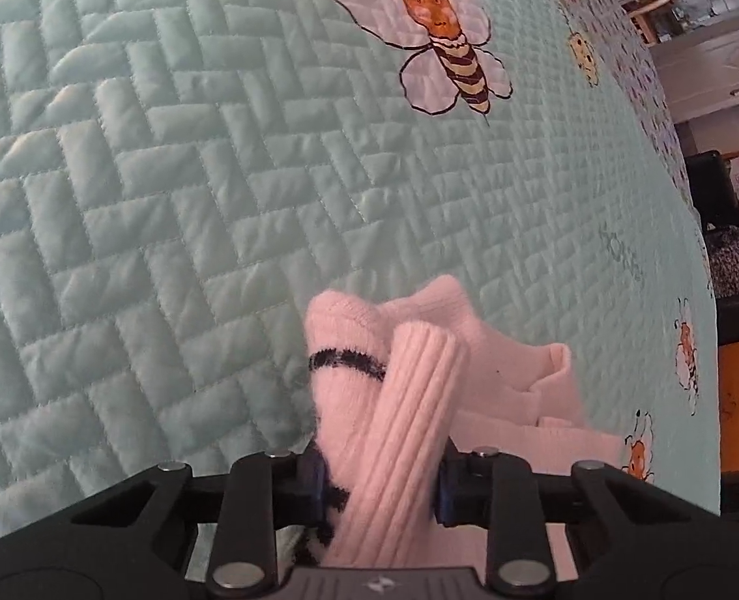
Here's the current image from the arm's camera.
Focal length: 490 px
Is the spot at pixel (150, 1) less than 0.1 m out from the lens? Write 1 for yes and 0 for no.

0

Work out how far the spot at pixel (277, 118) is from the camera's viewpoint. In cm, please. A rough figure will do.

around 18 cm

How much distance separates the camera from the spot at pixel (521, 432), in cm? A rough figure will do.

around 21 cm

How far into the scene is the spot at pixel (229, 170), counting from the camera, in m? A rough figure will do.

around 0.16 m

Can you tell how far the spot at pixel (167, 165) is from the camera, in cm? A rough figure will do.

around 14 cm

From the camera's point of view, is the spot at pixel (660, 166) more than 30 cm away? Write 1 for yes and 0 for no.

1

